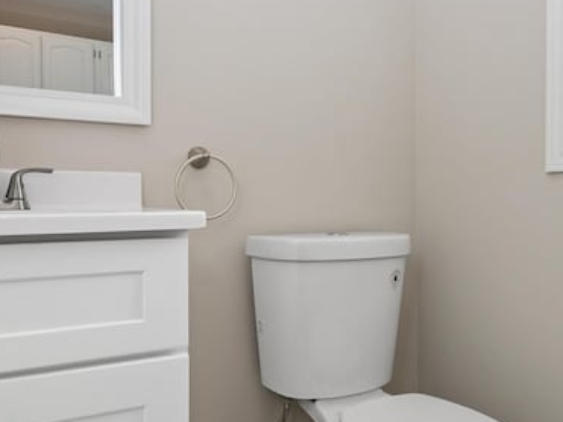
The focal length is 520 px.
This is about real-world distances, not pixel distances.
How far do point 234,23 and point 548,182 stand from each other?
862 mm

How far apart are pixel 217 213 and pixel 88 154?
0.34 metres

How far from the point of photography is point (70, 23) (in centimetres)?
115

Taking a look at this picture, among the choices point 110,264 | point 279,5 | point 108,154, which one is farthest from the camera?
point 279,5

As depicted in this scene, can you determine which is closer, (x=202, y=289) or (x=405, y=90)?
(x=202, y=289)

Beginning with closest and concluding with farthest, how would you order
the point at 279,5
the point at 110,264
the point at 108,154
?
the point at 110,264
the point at 108,154
the point at 279,5

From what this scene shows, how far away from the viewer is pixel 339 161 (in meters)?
1.51

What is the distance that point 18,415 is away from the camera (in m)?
0.69

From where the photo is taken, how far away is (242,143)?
1354 mm

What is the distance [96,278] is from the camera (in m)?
0.75

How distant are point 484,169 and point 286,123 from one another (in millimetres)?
547

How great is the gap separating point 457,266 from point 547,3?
705 millimetres

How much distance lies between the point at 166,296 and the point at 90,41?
682 mm

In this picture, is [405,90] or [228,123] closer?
[228,123]

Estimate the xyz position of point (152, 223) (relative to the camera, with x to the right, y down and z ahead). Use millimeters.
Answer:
(-193, 19, 772)

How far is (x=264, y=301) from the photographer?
1273 mm

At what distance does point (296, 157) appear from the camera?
4.71 feet

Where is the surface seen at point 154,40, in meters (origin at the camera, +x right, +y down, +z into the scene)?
(-0.30, -0.41, 1.23)

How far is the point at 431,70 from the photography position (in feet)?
5.23

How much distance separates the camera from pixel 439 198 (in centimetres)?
157

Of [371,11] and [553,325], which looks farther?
[371,11]

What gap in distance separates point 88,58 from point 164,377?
753mm

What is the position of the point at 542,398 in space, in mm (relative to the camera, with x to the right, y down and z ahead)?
(619, 445, 1276)
